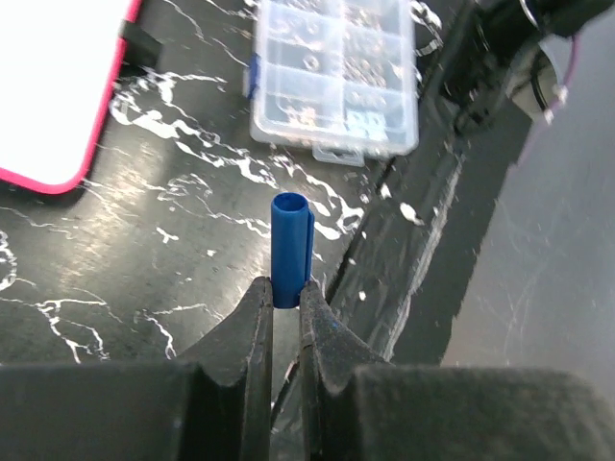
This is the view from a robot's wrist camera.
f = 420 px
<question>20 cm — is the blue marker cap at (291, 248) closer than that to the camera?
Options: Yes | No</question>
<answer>Yes</answer>
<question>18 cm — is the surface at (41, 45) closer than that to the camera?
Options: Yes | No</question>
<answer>No</answer>
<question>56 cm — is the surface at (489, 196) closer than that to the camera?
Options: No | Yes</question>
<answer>Yes</answer>
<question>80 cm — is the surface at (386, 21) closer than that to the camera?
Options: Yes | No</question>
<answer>Yes</answer>
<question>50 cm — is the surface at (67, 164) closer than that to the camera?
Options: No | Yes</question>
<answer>Yes</answer>
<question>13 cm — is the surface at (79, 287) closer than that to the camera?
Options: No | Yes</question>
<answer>No</answer>
